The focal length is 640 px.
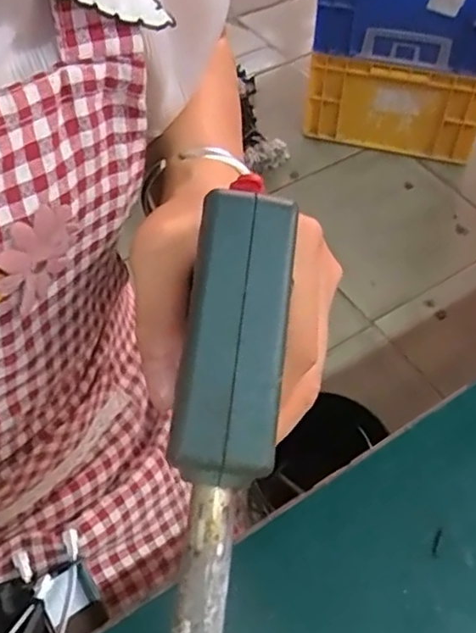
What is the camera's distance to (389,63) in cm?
127.9

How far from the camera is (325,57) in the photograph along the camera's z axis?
4.276 feet

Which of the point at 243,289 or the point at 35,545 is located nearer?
the point at 243,289

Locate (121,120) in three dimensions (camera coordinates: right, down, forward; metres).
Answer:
(-0.043, -0.073, 0.232)

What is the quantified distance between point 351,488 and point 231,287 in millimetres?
164

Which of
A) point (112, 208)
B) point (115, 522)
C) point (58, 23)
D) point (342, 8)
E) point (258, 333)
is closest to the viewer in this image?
point (258, 333)

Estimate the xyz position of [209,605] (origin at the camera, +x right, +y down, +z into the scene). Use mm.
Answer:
(-7, 71, 161)

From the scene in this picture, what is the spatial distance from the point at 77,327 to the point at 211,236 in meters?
0.177

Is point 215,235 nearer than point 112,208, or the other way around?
point 215,235

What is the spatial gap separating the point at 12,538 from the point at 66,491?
36 millimetres

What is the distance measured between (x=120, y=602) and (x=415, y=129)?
1231 mm

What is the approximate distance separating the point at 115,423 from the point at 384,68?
3.717 feet

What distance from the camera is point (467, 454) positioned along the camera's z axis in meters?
0.309

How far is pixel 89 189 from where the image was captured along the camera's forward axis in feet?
0.758

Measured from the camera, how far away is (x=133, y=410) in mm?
393

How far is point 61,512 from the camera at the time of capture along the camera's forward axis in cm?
35.2

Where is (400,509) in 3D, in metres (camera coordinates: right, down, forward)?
(0.073, 0.087, 0.294)

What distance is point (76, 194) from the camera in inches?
8.83

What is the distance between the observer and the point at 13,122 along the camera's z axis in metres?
0.195

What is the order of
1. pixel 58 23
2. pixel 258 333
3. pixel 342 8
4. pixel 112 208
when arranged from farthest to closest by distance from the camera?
1. pixel 342 8
2. pixel 112 208
3. pixel 58 23
4. pixel 258 333

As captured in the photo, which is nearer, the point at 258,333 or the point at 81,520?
the point at 258,333

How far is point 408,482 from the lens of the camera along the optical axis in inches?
11.83

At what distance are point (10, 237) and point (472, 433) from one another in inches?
9.15
